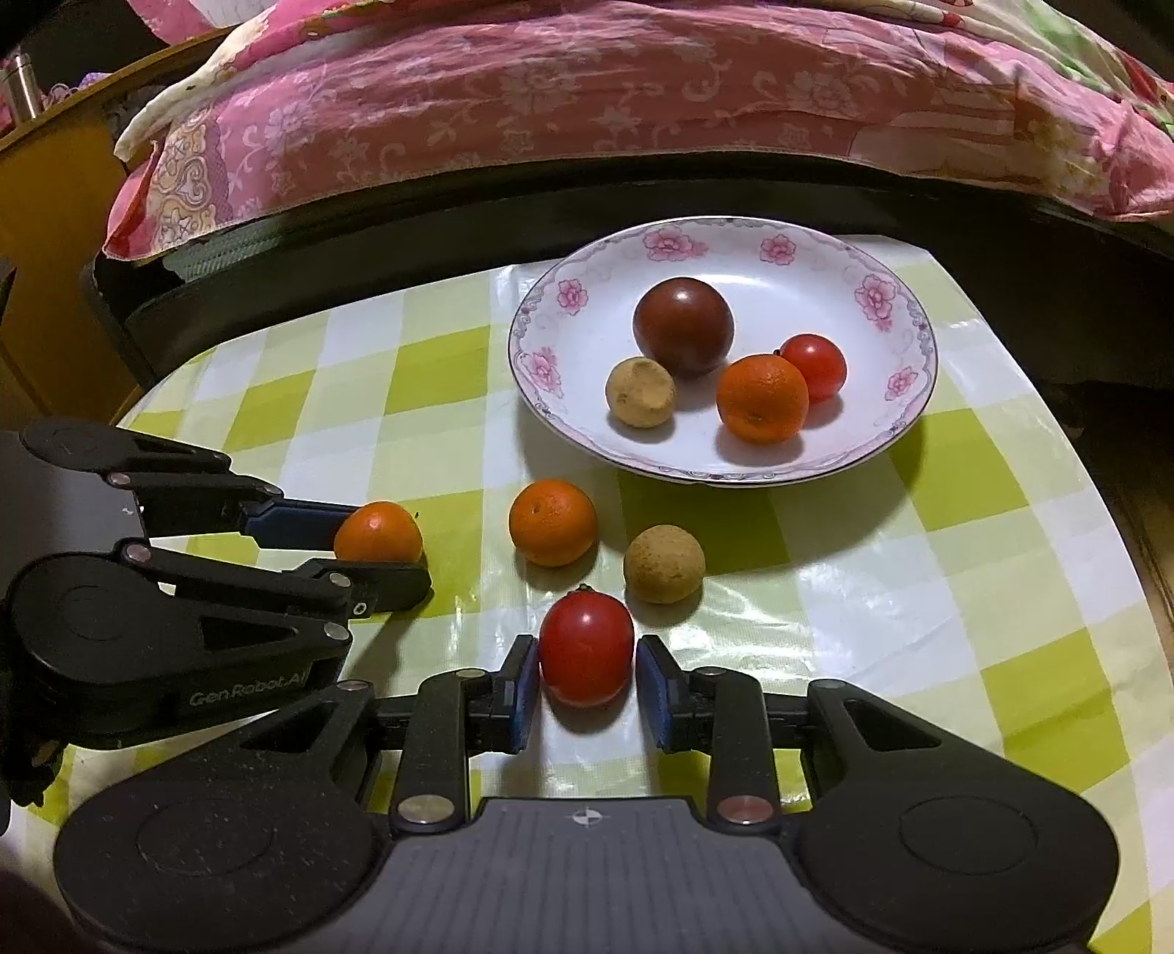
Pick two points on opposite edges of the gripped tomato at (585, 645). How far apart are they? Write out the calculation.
Actual size: about 3.2 cm
Opposite edges: (583, 588), (589, 707)
Apparent size = sqrt((589 - 583)^2 + (707 - 588)^2) = 119 px
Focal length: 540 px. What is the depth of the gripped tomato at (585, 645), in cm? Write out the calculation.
Depth = focal length * actual size / apparent size = 540 * 3.2 / 119 = 14.5 cm
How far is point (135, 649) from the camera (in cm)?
7.7
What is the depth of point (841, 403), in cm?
20.3
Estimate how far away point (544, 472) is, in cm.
22.1
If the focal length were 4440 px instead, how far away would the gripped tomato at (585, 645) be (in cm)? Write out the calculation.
Depth = focal length * actual size / apparent size = 4440 * 3.2 / 119 = 119.4 cm
